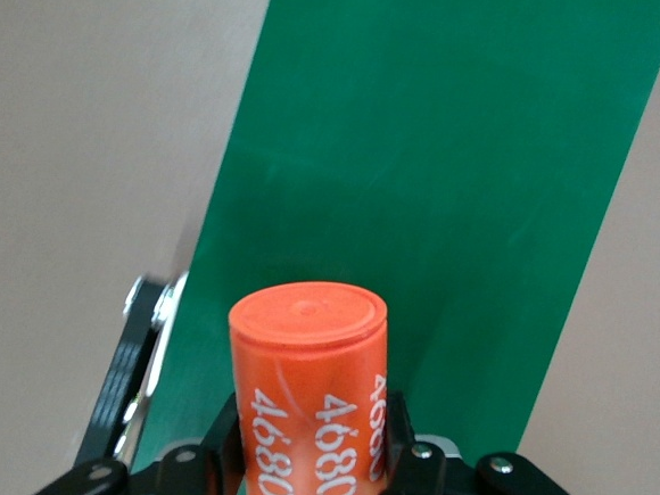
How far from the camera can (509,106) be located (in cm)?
16.2

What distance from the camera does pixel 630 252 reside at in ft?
0.813

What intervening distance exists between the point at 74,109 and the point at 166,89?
0.047 meters

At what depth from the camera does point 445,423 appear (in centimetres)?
17.5

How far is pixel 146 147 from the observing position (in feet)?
0.745

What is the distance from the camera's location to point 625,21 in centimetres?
16.0

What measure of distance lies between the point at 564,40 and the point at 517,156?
46mm

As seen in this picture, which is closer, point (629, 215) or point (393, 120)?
point (393, 120)

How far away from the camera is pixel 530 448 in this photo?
25.8 cm

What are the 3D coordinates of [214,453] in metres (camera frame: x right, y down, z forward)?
(-0.032, 0.057, 0.121)

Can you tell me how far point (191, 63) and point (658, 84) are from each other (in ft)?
0.829

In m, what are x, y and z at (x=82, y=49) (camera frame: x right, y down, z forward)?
(-0.122, -0.098, 0.220)

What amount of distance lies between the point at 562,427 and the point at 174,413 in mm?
222

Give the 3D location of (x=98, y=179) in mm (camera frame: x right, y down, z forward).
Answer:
(-118, -35, 228)

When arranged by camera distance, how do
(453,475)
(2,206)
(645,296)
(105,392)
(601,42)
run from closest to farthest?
(453,475), (601,42), (105,392), (2,206), (645,296)

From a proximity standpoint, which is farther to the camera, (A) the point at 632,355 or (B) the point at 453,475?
(A) the point at 632,355

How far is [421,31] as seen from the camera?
0.158 meters

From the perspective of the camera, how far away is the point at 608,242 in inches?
9.71

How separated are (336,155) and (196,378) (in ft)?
0.326

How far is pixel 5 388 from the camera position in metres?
0.237

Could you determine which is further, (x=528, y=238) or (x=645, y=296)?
(x=645, y=296)

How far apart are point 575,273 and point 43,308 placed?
255 mm

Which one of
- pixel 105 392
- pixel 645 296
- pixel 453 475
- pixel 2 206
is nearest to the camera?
pixel 453 475
